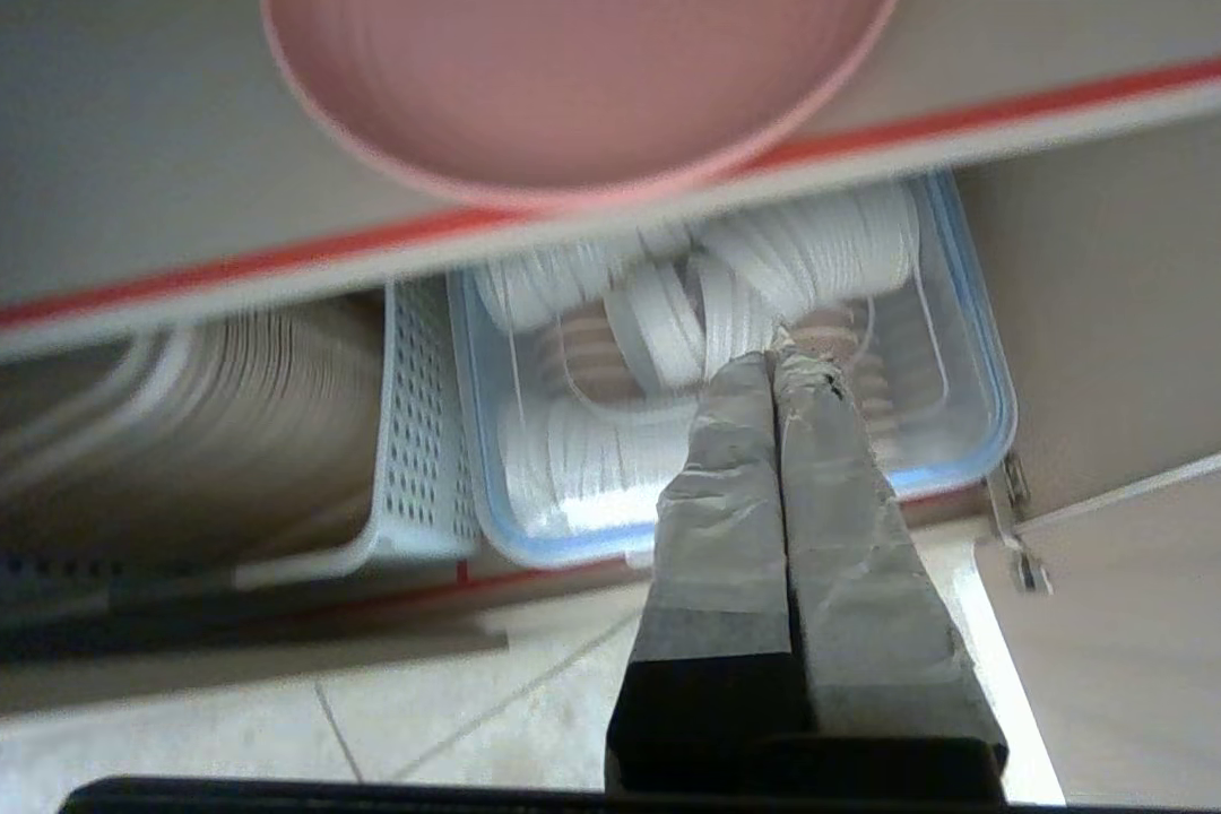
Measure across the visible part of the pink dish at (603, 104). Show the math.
Physical span ≈ 14.9 cm
Edge pixels: (303, 104), (822, 104)
Span in the image = 822 − 303 = 519 px
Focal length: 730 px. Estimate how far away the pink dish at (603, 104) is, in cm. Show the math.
Depth = focal length × physical span ÷ span in the image = 730 × 14.9 ÷ 519 = 21.0 cm
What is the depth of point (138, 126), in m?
0.25
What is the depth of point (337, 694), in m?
0.69
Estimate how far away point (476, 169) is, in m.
0.21
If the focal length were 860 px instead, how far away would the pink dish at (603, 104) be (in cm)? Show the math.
Depth = focal length × physical span ÷ span in the image = 860 × 14.9 ÷ 519 = 24.7 cm
